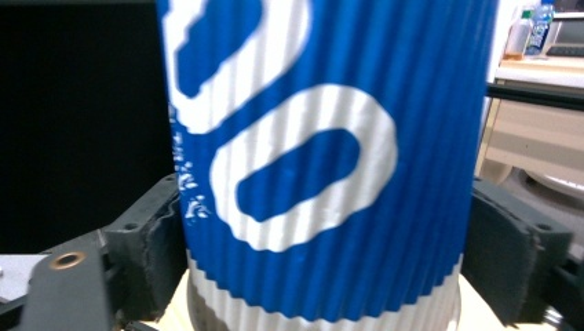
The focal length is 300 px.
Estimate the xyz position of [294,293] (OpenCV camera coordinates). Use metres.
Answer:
(0.001, 0.025, 0.058)

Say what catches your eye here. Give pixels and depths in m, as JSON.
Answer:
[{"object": "blue top cup", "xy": [324, 159], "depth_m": 0.049}]

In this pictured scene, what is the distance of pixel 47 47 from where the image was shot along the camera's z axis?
78.8 cm

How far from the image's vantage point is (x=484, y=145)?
4.443 feet

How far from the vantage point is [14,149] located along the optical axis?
0.809 m

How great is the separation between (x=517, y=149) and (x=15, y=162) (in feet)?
5.823

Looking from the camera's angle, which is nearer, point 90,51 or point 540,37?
point 90,51

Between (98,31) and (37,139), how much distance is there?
352mm

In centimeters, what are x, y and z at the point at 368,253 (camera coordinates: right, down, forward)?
(1.4, 1.6, 5.5)

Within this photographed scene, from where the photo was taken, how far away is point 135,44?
916mm

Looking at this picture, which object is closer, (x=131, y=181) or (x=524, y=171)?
(x=131, y=181)

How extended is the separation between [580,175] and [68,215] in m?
1.835

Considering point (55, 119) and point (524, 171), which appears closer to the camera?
point (55, 119)

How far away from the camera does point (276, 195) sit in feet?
0.172

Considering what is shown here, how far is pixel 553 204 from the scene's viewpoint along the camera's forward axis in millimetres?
1521

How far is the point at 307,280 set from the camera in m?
0.057

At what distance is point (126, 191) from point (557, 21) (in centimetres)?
195.2

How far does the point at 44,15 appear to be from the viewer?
0.774m
